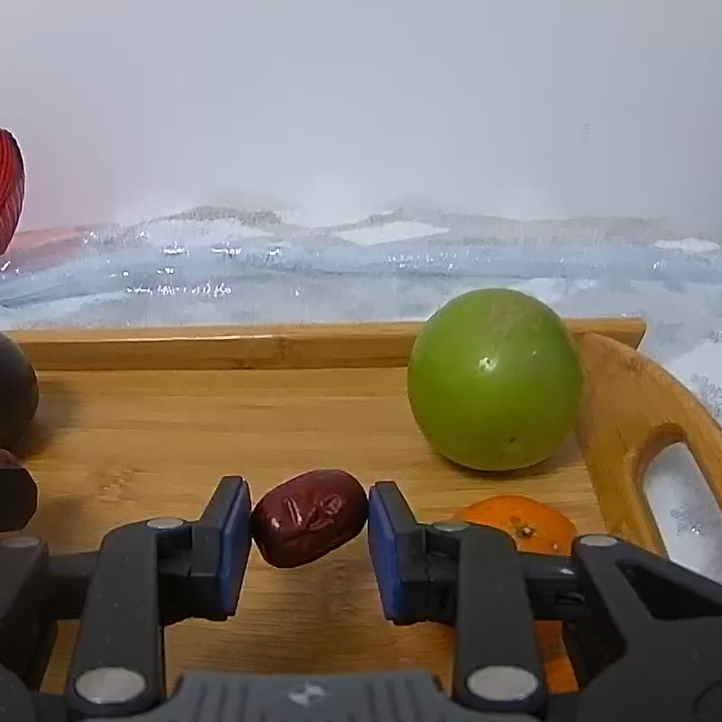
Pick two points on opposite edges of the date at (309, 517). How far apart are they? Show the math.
Actual size ≈ 1.7 cm
Edge pixels: (291, 480), (327, 552)
Size in pixels = √((327 - 291)² + (552 - 480)²) = 80 px
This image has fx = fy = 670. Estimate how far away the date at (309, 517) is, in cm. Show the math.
Distance = focal length × actual size / size in pixels = 670 × 1.7 / 80 = 14.2 cm
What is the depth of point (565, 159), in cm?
57.2
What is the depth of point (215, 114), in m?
0.601
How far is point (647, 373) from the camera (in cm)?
21.4
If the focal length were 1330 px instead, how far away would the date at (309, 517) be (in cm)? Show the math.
Distance = focal length × actual size / size in pixels = 1330 × 1.7 / 80 = 28.3 cm
